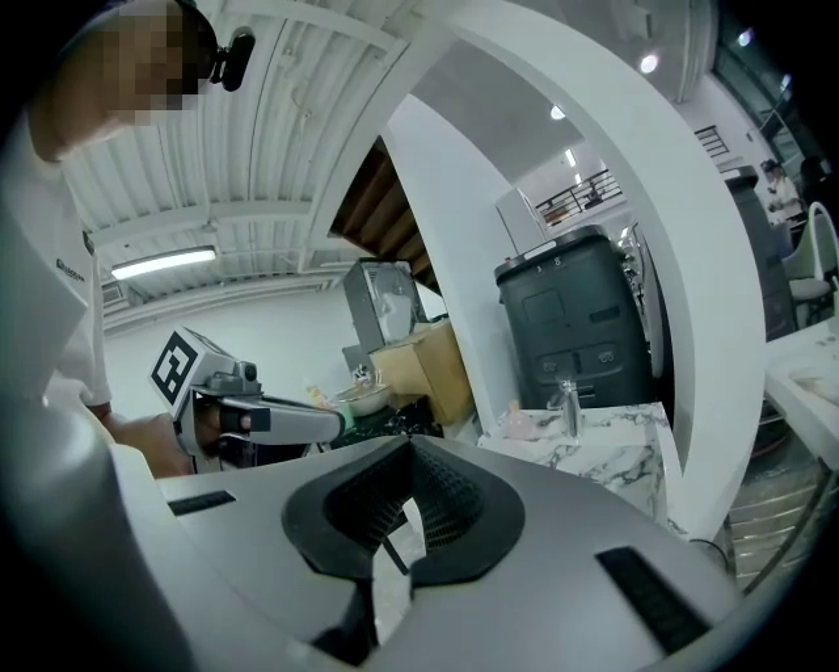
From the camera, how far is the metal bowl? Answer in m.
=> about 0.844 metres
